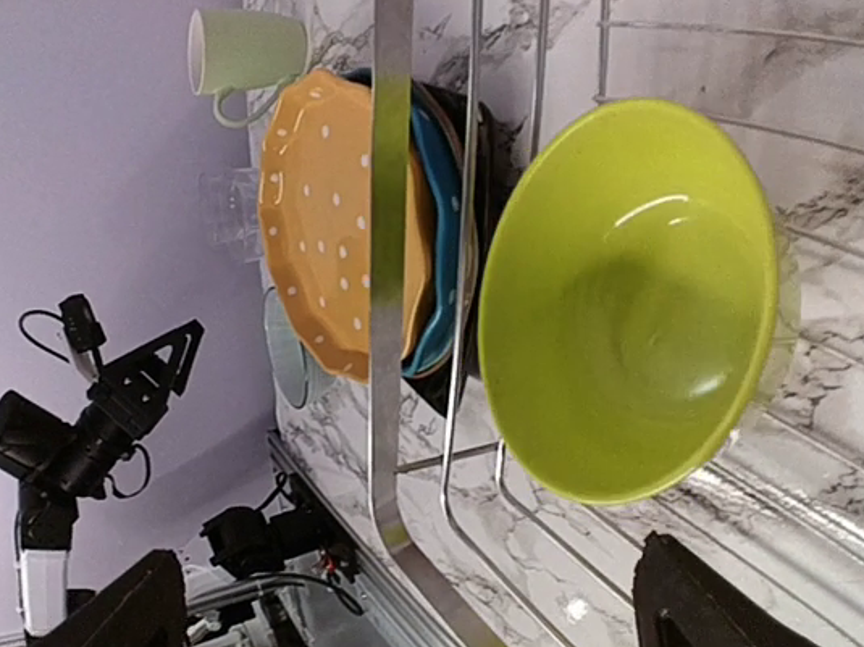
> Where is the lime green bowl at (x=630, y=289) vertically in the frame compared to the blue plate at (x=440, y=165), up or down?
down
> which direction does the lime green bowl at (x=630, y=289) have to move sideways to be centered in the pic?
left
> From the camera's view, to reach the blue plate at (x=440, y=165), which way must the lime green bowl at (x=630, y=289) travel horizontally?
left
